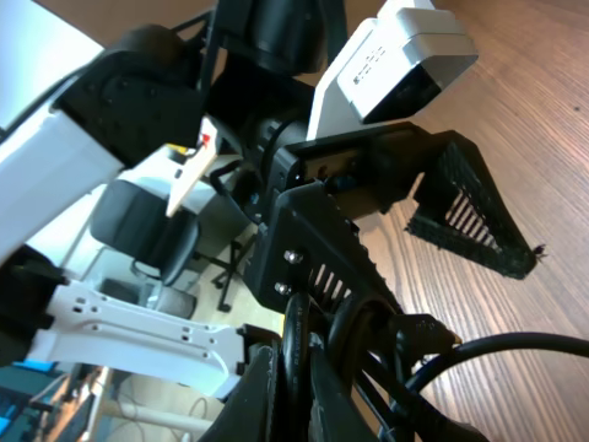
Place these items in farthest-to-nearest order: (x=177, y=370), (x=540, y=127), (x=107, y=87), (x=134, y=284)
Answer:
(x=134, y=284)
(x=540, y=127)
(x=177, y=370)
(x=107, y=87)

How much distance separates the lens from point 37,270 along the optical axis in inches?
13.73

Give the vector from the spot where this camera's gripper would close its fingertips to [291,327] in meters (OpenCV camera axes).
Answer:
(0.000, -0.009, 0.000)

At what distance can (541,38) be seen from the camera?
0.498m

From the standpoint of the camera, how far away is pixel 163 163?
96.18 inches

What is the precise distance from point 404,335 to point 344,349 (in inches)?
0.90

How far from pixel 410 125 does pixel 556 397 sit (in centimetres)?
27.1

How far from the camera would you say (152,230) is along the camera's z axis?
2.483 metres

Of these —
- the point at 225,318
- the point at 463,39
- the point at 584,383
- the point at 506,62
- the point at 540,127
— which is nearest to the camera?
the point at 463,39

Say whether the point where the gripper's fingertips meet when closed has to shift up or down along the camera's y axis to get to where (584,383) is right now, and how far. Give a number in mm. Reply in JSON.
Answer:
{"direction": "down", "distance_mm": 95}

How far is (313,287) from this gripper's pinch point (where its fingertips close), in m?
0.071

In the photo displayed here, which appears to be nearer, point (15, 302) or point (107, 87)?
point (107, 87)

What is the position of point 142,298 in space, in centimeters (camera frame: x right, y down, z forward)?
(-124.3, 63.9, 325.5)

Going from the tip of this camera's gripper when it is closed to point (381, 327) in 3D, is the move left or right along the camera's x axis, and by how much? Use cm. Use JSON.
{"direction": "right", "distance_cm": 3.3}

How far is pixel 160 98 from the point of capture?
221 mm

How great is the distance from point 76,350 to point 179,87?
0.267 m

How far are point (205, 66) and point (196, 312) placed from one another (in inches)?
125.40

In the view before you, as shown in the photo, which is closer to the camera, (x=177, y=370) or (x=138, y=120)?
(x=138, y=120)

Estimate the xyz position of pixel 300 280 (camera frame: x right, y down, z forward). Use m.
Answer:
(0.002, 0.025, 0.168)

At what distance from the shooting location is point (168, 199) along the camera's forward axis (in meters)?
2.477

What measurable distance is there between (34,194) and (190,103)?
0.124m

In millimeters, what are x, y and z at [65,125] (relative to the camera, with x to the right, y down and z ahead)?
(-135, -56, 232)

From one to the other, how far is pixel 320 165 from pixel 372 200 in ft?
0.154

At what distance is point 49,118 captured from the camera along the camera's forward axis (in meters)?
0.228

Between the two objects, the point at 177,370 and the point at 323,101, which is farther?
the point at 177,370

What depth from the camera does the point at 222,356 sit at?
0.411m

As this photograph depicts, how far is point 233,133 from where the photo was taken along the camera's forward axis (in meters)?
0.241
